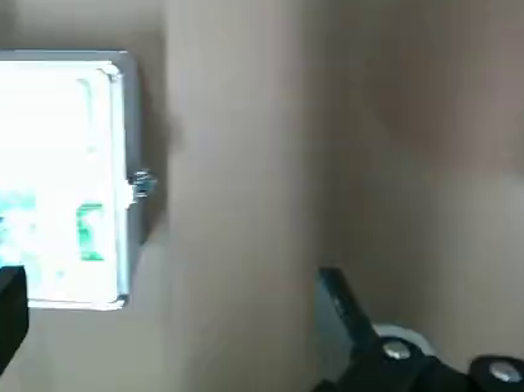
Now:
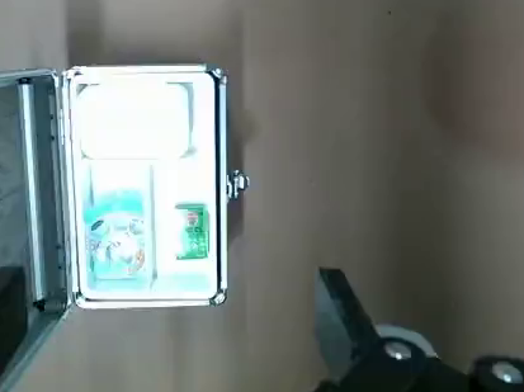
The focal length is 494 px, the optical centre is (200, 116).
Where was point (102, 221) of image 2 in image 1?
[2, 218]
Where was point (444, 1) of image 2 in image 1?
out of view
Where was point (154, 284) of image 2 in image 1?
[56, 285]
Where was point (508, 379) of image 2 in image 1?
on the gripper
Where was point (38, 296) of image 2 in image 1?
out of view
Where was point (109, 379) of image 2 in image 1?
[36, 365]
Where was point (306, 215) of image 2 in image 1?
[235, 213]
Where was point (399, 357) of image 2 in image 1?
on the gripper
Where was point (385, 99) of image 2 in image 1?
[323, 94]
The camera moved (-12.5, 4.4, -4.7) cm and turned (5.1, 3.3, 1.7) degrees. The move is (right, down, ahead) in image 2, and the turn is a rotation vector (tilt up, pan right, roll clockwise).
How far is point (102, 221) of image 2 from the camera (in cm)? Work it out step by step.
Match in image 1: (2, 218)
Lens distortion: small
Corrected for the turn = (2, 218) rotated by (-5.1, -3.3, -1.7) degrees = (-33, 275)
Parallax in x = -33 - 102 = -135 px
Pixels from centre = -33 - 200 = -233 px
Depth = (focal length * move right - pixels from centre * move ahead) / parallax = (494 * (-12.5) - (-233) * (-4.7)) / (-135) = (-6175 - 1095.1) / (-135) = -7270.1 / (-135) = 53.9 cm
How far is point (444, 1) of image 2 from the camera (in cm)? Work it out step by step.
Match in image 1: out of view, so can't triangulate
Depth by eye ≈ 61.1 cm
